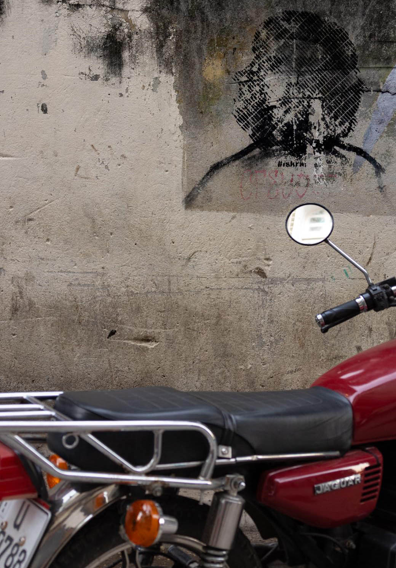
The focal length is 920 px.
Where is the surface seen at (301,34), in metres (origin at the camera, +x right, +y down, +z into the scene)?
(0.48, -1.16, 4.20)

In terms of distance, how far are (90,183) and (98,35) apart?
0.69 meters

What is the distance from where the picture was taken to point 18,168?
4450mm

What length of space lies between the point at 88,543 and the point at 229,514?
0.32m

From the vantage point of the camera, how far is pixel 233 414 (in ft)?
7.03

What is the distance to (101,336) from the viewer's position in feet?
14.9

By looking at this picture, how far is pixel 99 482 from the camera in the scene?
2046 mm

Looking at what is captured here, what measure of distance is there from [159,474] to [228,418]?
0.65ft

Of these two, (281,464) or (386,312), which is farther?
(386,312)

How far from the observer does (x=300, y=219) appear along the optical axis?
2.54 meters

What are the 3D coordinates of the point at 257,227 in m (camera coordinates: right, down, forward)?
(0.29, -0.27, 4.34)

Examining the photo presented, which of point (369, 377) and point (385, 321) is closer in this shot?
point (369, 377)

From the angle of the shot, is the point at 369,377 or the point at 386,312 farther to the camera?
the point at 386,312

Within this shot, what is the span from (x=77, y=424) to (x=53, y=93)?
2.73 metres

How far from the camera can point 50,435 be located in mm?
1999

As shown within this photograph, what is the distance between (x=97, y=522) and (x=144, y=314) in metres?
2.41

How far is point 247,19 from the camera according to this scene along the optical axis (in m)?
4.22

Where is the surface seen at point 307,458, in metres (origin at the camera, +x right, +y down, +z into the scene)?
(0.27, 0.43, 2.25)

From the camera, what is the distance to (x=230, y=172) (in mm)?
4321

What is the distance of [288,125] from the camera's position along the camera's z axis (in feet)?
13.9

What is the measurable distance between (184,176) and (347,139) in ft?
2.58
